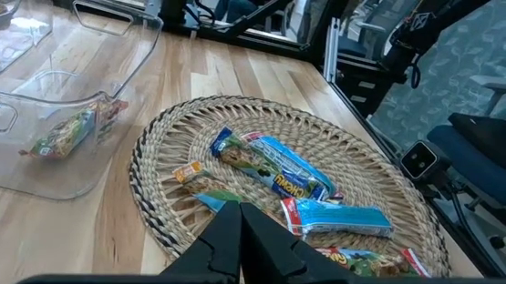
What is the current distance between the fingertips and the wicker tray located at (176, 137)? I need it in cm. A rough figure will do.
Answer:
~23 cm.
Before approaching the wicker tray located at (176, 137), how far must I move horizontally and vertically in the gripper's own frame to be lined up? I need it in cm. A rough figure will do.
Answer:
Left by 6 cm and down by 3 cm.
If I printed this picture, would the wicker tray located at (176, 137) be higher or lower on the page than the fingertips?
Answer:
Higher.
